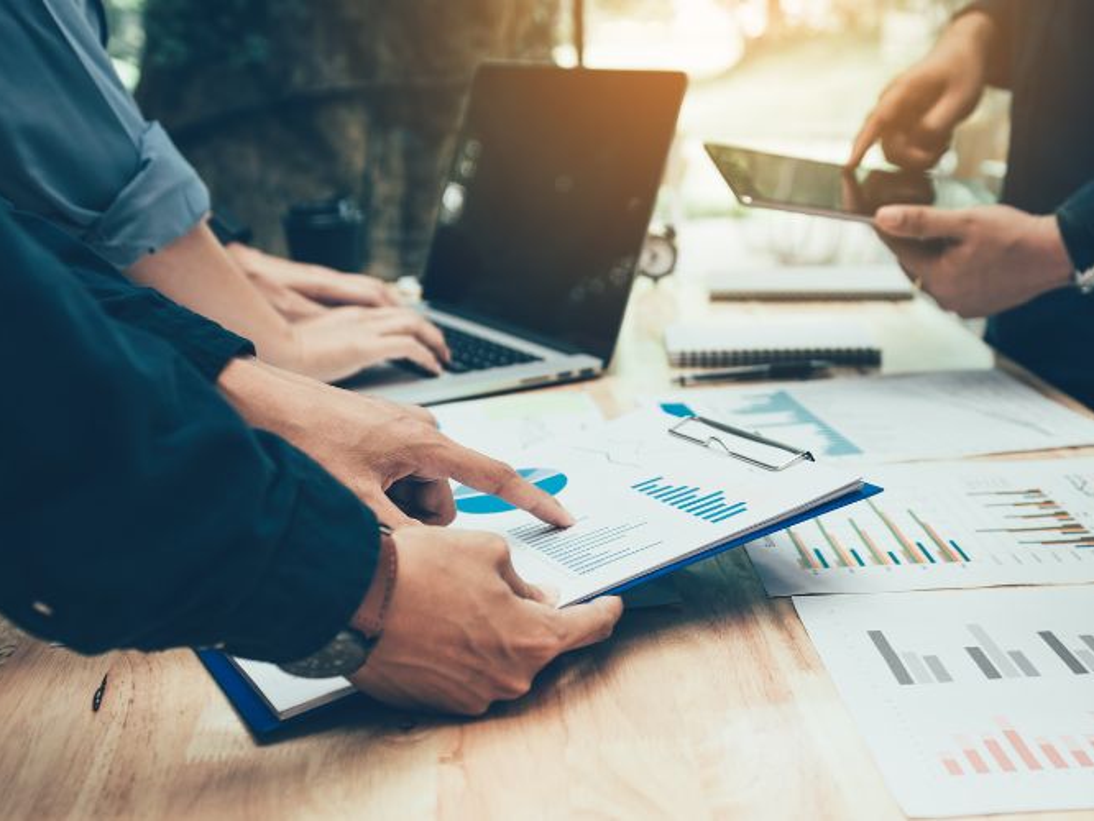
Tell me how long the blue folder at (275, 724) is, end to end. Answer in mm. About 266 mm.
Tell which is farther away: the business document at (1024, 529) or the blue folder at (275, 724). Farther: the business document
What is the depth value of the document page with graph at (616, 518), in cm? Depth: 62 cm.
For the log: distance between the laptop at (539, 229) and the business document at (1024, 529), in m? Approximately 0.45 m.
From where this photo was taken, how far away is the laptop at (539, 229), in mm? It's roughly 970 mm from the lens.
